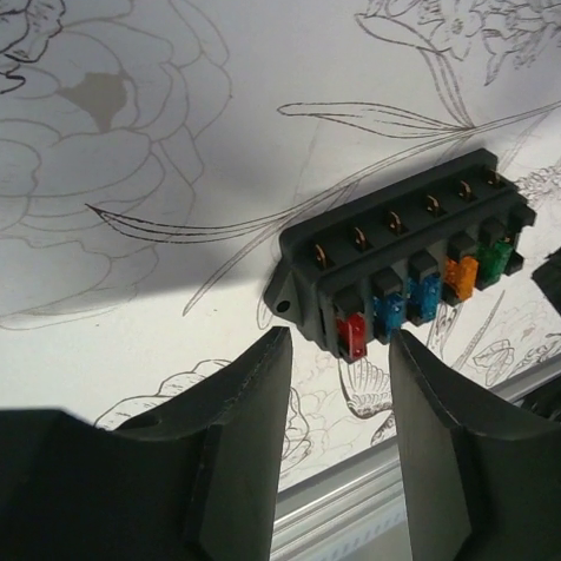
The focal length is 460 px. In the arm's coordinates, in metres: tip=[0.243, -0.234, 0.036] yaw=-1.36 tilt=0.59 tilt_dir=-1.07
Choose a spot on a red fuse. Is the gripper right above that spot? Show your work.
Red fuse: at (350, 329)
Spot straight below the gripper: (311, 319)
Offset right in the picture ≈ 0.009 m
Offset up in the picture ≈ 0.000 m
Picture right, in the arm's axes = (cos(yaw), sin(yaw)) = (cos(-1.36), sin(-1.36)) = (0.209, -0.978)
Picture up, in the arm's axes = (-sin(yaw), cos(yaw)) = (0.978, 0.209)
Move = offset right * picture right + offset up * picture up = 0.009 * (0.209, -0.978) + 0.000 * (0.978, 0.209) = (0.002, -0.009) m
Goal = tip + move = (0.243, -0.234) + (0.002, -0.009) = (0.245, -0.243) m
Distance to move = sqrt(0.002^2 + (-0.009)^2) = 0.009 m
Lined up (within 0.02 m)? 0.009 < 0.02, so yes
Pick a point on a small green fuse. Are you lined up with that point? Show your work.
Small green fuse: at (492, 256)
Spot straight below the gripper: (311, 319)
Offset right in the picture ≈ 0.072 m
Offset up in the picture ≈ 0.004 m
Picture right, in the arm's axes = (cos(yaw), sin(yaw)) = (cos(-1.36), sin(-1.36)) = (0.209, -0.978)
Picture up, in the arm's axes = (-sin(yaw), cos(yaw)) = (0.978, 0.209)
Move = offset right * picture right + offset up * picture up = 0.072 * (0.209, -0.978) + 0.004 * (0.978, 0.209) = (0.019, -0.070) m
Goal = tip + move = (0.243, -0.234) + (0.019, -0.070) = (0.262, -0.304) m
Distance to move = sqrt(0.019^2 + (-0.070)^2) = 0.073 m
Lined up (within 0.02 m)? 0.073 >= 0.02, so no
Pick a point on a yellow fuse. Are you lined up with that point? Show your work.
Yellow fuse: at (460, 274)
Spot straight below the gripper: (311, 319)
Offset right in the picture ≈ 0.056 m
Offset up in the picture ≈ 0.003 m
Picture right, in the arm's axes = (cos(yaw), sin(yaw)) = (cos(-1.36), sin(-1.36)) = (0.209, -0.978)
Picture up, in the arm's axes = (-sin(yaw), cos(yaw)) = (0.978, 0.209)
Move = offset right * picture right + offset up * picture up = 0.056 * (0.209, -0.978) + 0.003 * (0.978, 0.209) = (0.015, -0.054) m
Goal = tip + move = (0.243, -0.234) + (0.015, -0.054) = (0.258, -0.288) m
Distance to move = sqrt(0.015^2 + (-0.054)^2) = 0.056 m
Lined up (within 0.02 m)? 0.056 >= 0.02, so no
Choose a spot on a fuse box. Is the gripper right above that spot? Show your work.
Fuse box: at (371, 264)
Spot straight below the gripper: (311, 319)
Offset right in the picture ≈ 0.022 m
Offset up in the picture ≈ 0.017 m
Picture right, in the arm's axes = (cos(yaw), sin(yaw)) = (cos(-1.36), sin(-1.36)) = (0.209, -0.978)
Picture up, in the arm's axes = (-sin(yaw), cos(yaw)) = (0.978, 0.209)
Move = offset right * picture right + offset up * picture up = 0.022 * (0.209, -0.978) + 0.017 * (0.978, 0.209) = (0.021, -0.018) m
Goal = tip + move = (0.243, -0.234) + (0.021, -0.018) = (0.264, -0.252) m
Distance to move = sqrt(0.021^2 + (-0.018)^2) = 0.028 m
Lined up (within 0.02 m)? 0.028 >= 0.02, so no
